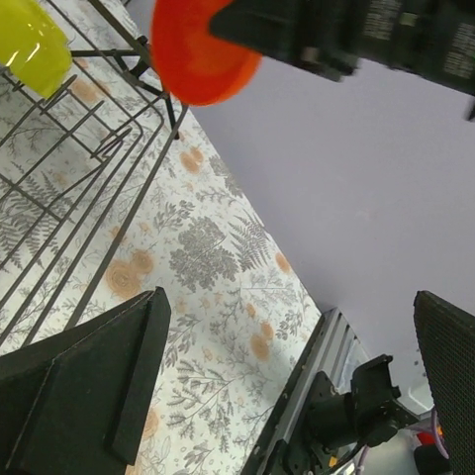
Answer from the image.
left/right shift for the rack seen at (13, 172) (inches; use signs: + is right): -10.2
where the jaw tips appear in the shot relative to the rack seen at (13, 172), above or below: below
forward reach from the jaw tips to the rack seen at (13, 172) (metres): 0.218
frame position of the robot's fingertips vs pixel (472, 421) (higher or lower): higher
